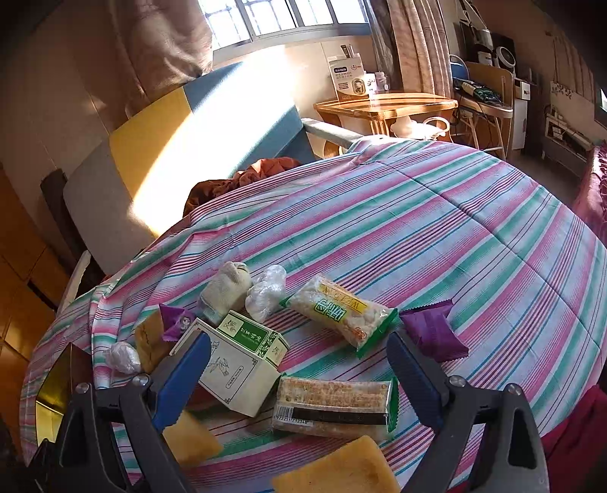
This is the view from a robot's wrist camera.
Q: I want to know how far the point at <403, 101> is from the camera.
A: 72.9 cm
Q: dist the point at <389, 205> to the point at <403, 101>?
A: 77.6 cm
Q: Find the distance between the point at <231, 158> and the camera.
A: 80.3 cm
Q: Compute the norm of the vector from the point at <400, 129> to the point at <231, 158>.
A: 70.3 cm
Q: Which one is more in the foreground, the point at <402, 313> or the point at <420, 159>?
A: The point at <402, 313>
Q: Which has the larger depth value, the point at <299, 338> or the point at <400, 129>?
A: The point at <400, 129>
